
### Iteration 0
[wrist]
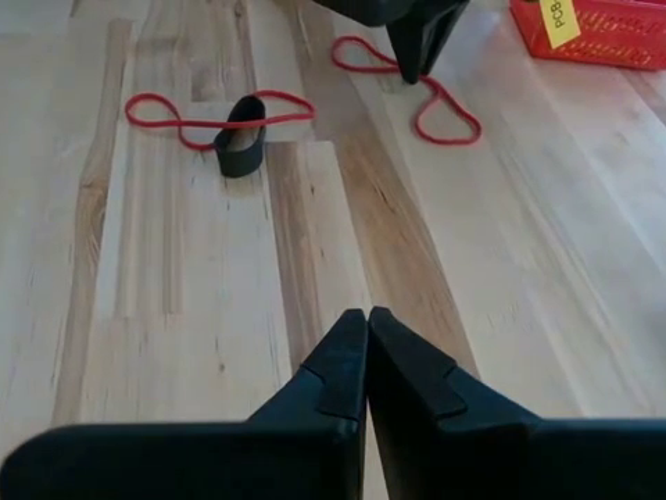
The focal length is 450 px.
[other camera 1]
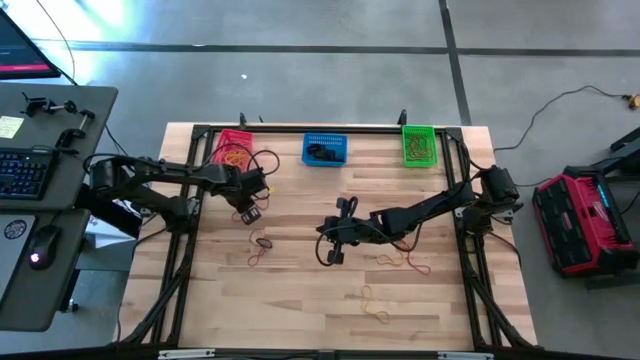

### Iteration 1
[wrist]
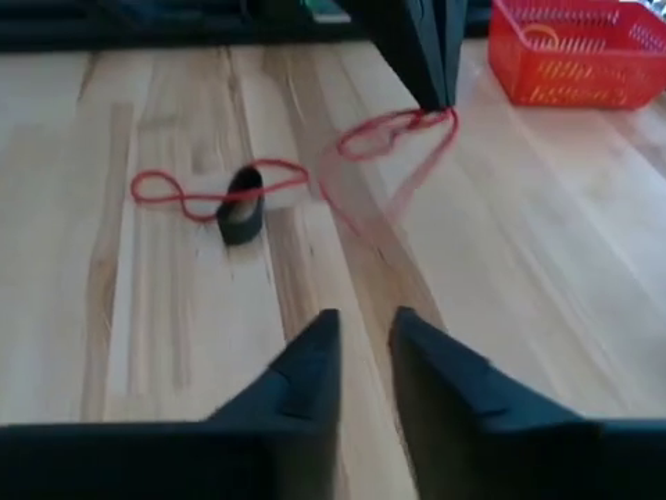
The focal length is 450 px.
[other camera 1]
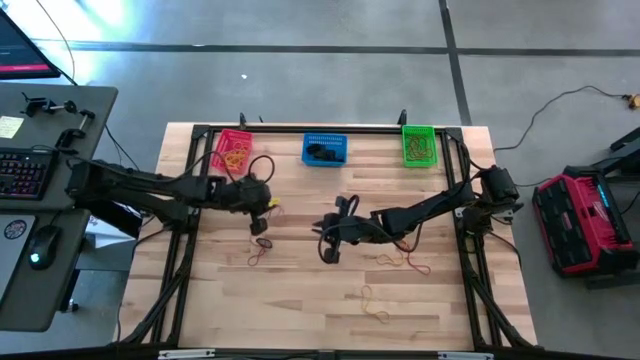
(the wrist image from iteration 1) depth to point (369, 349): 236 millimeters.
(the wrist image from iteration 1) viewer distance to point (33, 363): 216 millimeters.
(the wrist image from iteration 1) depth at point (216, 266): 263 millimeters.
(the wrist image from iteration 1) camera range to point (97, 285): 247 millimeters.
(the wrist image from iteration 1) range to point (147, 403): 208 millimeters.
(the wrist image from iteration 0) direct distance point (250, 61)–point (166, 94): 68 millimeters.
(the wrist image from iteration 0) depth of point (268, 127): 289 millimeters.
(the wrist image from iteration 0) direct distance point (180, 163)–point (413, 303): 155 millimeters.
